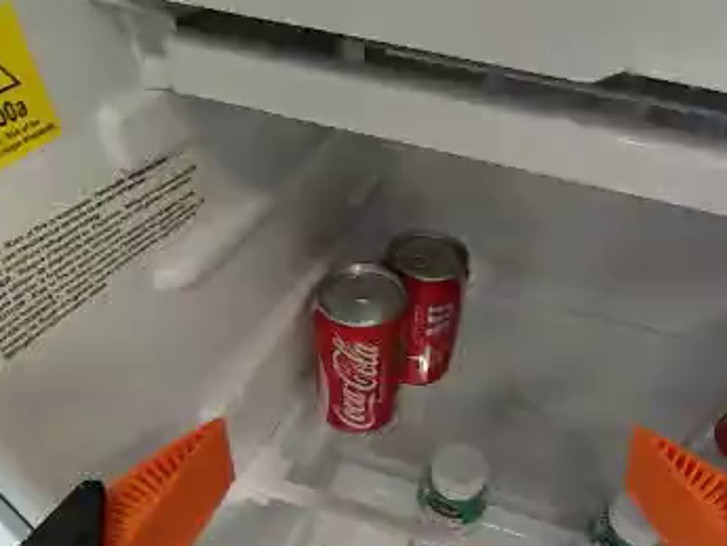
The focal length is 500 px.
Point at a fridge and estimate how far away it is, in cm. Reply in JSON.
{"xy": [272, 39], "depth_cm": 14.7}
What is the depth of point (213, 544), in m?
0.30
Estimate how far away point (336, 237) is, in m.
0.35
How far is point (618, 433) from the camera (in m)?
0.57
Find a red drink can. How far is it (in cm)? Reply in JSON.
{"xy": [361, 298], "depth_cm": 29.1}
